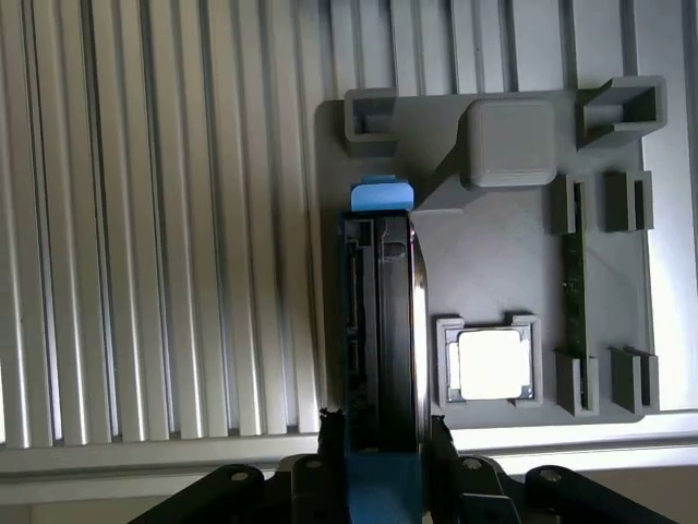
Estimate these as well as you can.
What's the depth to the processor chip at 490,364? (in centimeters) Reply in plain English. 26.2 centimeters, roughly.
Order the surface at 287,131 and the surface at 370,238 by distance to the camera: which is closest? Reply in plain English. The surface at 370,238 is closer to the camera.
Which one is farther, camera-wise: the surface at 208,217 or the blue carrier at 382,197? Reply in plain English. It would be the surface at 208,217.
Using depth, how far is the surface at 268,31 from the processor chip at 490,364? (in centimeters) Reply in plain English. The distance is about 25.7 centimeters.
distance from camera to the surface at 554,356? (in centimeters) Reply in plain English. Maybe 27.3 centimeters.
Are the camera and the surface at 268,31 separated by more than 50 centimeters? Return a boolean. False
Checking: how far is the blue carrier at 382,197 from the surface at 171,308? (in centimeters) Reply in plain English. Somewhere around 21.4 centimeters.
